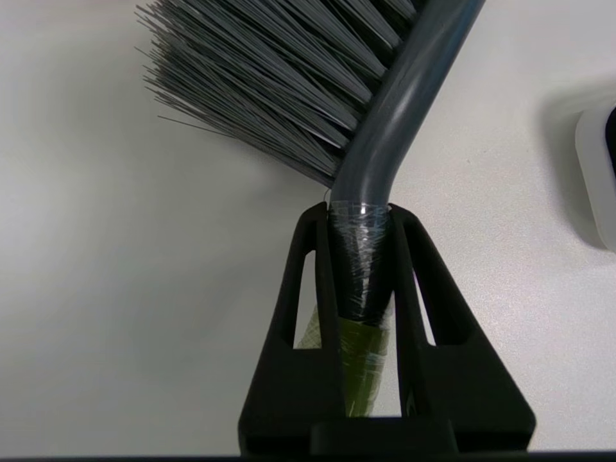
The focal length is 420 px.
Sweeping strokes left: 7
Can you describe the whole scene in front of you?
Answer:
A dark grey brush with stiff, spread-out bristles is held between my black gripper fingers, above a plain whitish surface. Part of a white object with rounded corners and a dark inside shows at the right edge.
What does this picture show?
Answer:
My black gripper is holding a dark brush with long bristles over a pale surface.
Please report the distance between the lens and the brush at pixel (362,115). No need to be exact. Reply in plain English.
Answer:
Looks like 0.11m.
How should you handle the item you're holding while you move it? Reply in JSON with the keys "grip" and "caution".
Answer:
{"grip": "keep a firm hold on the handle", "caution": "avoid bending the bristles against the table"}
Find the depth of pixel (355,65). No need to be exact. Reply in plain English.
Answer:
0.11m or so.
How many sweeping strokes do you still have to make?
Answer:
7 strokes
